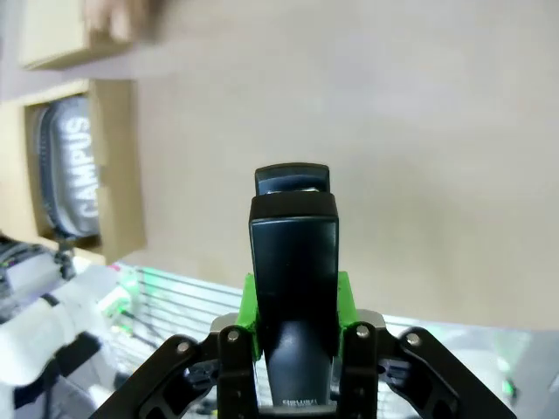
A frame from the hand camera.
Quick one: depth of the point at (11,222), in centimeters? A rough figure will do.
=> It's about 43 cm away.
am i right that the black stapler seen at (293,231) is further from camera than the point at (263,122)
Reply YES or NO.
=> NO
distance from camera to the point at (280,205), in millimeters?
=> It's roughly 110 mm from the lens.
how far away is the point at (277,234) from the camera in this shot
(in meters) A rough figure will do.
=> Somewhere near 0.10 m.
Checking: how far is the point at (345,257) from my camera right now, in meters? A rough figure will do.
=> Somewhere near 0.36 m.
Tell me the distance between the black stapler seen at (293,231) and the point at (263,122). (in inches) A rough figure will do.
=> ~10 in
